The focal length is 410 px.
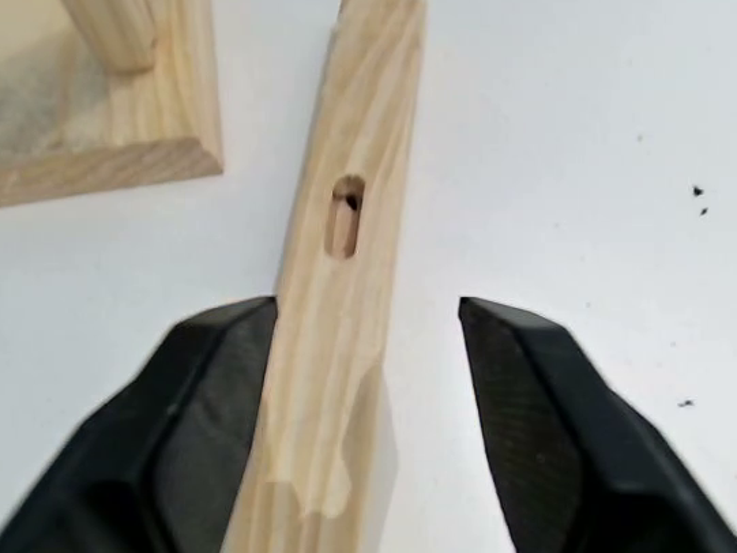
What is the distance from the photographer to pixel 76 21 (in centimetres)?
13.3

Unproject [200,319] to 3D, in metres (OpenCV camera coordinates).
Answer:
(-0.032, 0.008, 0.077)

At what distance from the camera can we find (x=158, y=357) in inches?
2.59

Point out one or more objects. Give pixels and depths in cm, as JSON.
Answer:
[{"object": "loose leg", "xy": [345, 111], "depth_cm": 14.8}, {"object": "seat board", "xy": [64, 153], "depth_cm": 13.9}]

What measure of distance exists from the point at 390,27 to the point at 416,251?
0.282ft

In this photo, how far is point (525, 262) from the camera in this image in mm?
147

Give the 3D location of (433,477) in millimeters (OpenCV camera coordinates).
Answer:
(20, 60, 122)

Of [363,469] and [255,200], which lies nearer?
[363,469]

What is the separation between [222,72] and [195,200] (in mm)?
62

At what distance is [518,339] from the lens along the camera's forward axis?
7.0 centimetres

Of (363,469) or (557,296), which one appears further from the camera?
(557,296)

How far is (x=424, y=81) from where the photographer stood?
0.18 metres

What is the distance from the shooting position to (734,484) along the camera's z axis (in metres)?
0.12

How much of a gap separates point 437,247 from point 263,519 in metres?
0.10

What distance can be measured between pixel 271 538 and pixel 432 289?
8.8cm

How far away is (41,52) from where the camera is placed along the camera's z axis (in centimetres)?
15.6

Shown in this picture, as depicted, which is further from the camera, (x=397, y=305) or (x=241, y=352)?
(x=397, y=305)

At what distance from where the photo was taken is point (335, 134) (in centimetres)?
14.4
